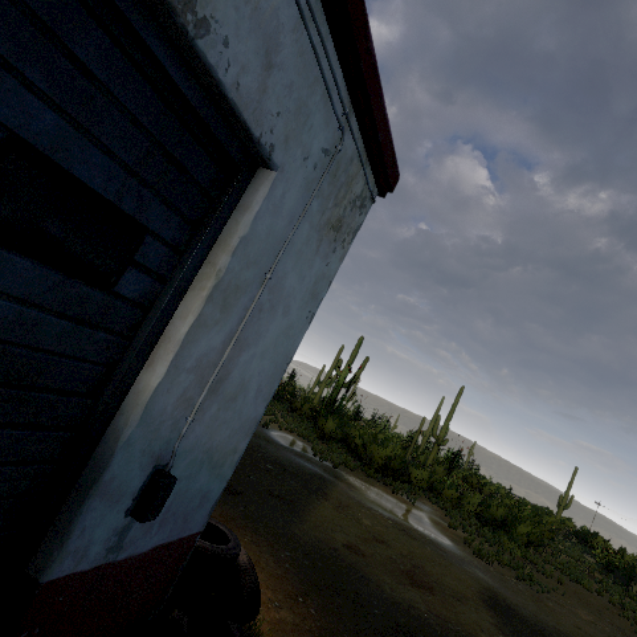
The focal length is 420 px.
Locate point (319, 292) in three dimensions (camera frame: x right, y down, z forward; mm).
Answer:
(19, -223, 3536)

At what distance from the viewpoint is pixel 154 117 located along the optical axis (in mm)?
1860

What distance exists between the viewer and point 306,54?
2.26 m

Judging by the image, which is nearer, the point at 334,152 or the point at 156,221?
the point at 156,221

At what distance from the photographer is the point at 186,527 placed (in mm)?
3139

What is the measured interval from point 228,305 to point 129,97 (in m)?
1.14

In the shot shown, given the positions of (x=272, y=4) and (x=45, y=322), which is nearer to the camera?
(x=45, y=322)

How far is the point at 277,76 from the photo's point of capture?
7.01ft

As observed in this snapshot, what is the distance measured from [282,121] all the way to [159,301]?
3.80 ft

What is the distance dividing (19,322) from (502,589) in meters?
12.9

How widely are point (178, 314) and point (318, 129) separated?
1.39 metres

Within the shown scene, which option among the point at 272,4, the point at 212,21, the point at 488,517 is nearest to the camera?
the point at 212,21

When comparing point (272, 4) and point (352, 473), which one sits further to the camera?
point (352, 473)

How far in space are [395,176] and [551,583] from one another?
18258 mm

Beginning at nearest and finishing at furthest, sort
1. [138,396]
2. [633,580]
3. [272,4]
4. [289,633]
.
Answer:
[272,4]
[138,396]
[289,633]
[633,580]

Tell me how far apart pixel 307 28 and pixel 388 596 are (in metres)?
7.71

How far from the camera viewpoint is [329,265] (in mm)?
3491

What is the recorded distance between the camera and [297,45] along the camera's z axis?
2.17 meters

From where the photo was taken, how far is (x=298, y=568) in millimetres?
6230

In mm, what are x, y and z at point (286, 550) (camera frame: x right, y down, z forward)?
(-480, 3609, 6654)

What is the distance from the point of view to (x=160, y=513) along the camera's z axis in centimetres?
278

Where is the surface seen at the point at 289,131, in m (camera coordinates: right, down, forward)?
(-0.16, -1.04, 2.38)

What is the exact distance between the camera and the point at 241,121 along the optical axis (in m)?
2.06
